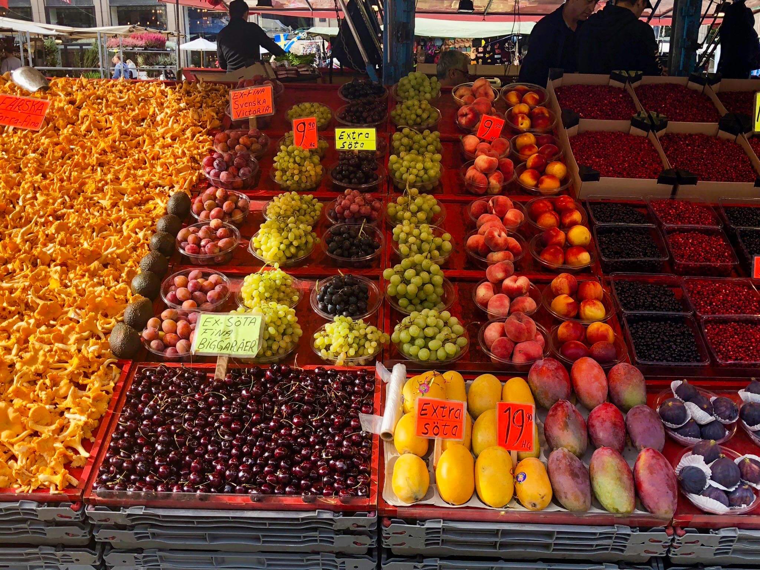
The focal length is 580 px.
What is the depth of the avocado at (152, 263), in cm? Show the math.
Endpoints: (140, 260), (167, 269)
Physical span ≈ 13.2 cm
Apparent span = √((167 − 140)² + (269 − 260)²) = 28 px
Distance from the camera = focal length × physical span ÷ apparent span = 580 × 13.2 ÷ 28 = 273.4 cm
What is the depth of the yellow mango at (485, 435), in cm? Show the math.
Endpoints: (494, 408), (476, 456)
Physical span ≈ 17.4 cm
Apparent span = √((494 − 476)² + (456 − 408)²) = 51 px
Distance from the camera = focal length × physical span ÷ apparent span = 580 × 17.4 ÷ 51 = 197.9 cm
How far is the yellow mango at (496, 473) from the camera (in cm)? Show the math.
Endpoints: (492, 446), (495, 507)
Physical span ≈ 19.1 cm
Apparent span = √((495 − 492)² + (507 − 446)²) = 61 px
Distance from the camera = focal length × physical span ÷ apparent span = 580 × 19.1 ÷ 61 = 181.6 cm
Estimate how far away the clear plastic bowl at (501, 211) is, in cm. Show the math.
Endpoints: (468, 209), (523, 214)
Physical span ≈ 29.2 cm
Apparent span = √((523 − 468)² + (214 − 209)²) = 55 px
Distance from the camera = focal length × physical span ÷ apparent span = 580 × 29.2 ÷ 55 = 307.9 cm
